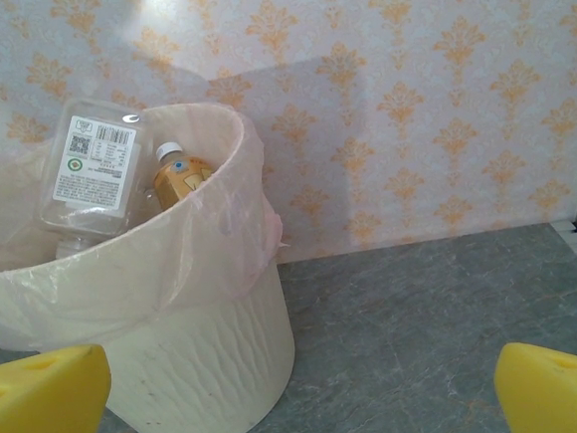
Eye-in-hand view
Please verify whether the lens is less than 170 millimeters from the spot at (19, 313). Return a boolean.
False
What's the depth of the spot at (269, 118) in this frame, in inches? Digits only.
20.3
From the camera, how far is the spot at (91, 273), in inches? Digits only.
9.5
